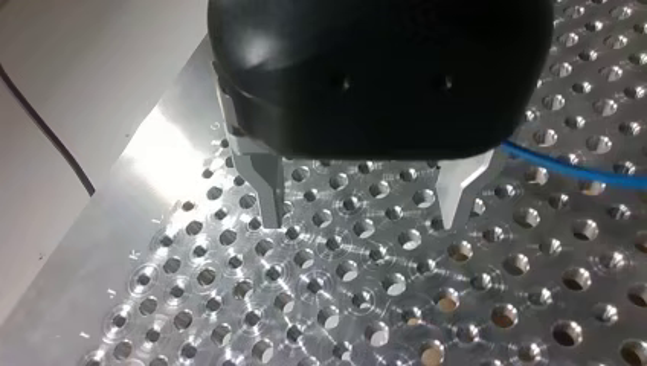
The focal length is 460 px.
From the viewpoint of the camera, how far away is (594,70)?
0.677 ft

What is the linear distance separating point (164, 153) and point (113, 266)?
0.067 m

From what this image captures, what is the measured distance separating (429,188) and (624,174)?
0.239 feet

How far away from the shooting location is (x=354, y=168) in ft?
0.700

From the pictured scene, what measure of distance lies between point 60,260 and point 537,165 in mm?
228

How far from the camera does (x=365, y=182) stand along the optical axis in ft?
0.684

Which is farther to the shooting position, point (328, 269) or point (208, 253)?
point (208, 253)

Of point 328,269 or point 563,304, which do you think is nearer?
point 563,304

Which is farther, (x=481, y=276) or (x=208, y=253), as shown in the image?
(x=208, y=253)

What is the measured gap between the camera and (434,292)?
17.4 cm

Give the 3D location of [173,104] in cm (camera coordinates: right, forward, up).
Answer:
(-9.2, 27.4, 5.5)

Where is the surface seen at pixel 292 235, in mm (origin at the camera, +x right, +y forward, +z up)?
(-16, 204, -17)

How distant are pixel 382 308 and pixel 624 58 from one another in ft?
0.507

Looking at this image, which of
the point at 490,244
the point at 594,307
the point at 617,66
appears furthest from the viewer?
the point at 617,66

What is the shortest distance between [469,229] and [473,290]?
0.025 m

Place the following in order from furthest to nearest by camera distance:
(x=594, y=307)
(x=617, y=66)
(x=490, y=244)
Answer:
(x=617, y=66) > (x=490, y=244) > (x=594, y=307)

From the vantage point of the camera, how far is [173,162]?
24.8 centimetres

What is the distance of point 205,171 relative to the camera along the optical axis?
239 millimetres

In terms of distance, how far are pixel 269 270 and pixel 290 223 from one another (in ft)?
0.077

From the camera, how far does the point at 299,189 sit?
216 millimetres

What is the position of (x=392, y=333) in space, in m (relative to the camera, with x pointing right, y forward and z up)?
(0.023, 0.170, -0.050)

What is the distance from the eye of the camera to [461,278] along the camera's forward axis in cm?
17.4

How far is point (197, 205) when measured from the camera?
228mm
